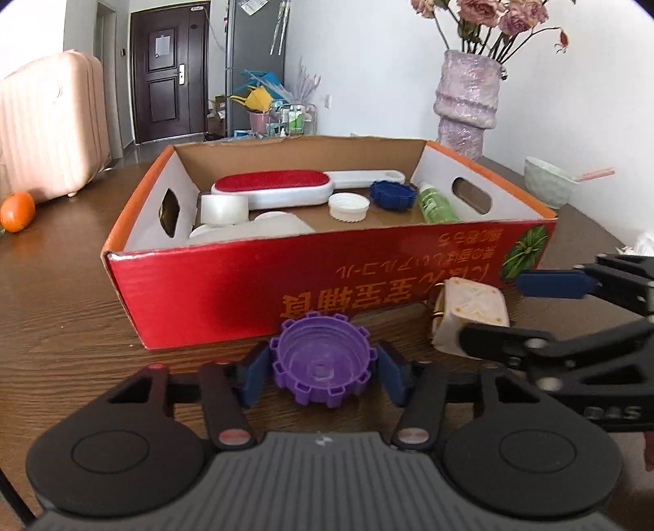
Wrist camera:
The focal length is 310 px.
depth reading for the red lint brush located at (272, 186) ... 300 millimetres
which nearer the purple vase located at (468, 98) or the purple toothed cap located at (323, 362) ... The purple toothed cap
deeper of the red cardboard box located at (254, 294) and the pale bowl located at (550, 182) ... The pale bowl
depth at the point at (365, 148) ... 357 millimetres
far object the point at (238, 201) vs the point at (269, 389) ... The point at (238, 201)
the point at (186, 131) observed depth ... 3903 millimetres
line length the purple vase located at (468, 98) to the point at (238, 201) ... 492 millimetres
